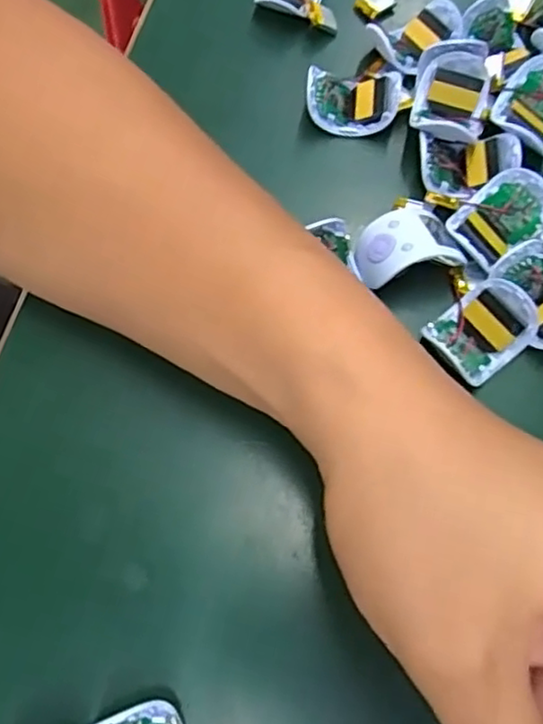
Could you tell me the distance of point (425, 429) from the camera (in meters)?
0.171

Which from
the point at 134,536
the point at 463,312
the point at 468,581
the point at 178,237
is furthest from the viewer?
the point at 134,536

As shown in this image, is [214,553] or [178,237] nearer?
[178,237]

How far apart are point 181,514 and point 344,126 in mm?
232

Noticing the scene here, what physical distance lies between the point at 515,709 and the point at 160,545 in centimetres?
26.6

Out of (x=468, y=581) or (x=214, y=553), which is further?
(x=214, y=553)

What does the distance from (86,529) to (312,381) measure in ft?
0.835

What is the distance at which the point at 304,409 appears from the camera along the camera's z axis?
7.41 inches

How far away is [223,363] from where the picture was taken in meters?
0.207

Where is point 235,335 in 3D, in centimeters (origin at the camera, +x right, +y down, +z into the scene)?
(-1.1, -0.9, 19.7)

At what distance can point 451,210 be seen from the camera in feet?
0.898

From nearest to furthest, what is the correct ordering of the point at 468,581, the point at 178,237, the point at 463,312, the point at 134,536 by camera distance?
the point at 468,581 < the point at 178,237 < the point at 463,312 < the point at 134,536

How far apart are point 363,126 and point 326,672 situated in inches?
11.93

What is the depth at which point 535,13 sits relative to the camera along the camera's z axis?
306mm

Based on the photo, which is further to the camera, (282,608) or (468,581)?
(282,608)

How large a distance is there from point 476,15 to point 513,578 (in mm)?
254

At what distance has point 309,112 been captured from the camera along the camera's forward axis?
0.959ft

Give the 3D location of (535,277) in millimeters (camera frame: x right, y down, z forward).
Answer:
(105, -34, 266)

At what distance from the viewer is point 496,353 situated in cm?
26.0

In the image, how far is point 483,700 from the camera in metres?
0.155

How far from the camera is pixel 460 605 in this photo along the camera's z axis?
152 mm

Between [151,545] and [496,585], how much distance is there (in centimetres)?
27.4

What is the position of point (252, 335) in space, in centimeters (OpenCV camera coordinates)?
(-0.6, -0.8, 19.4)
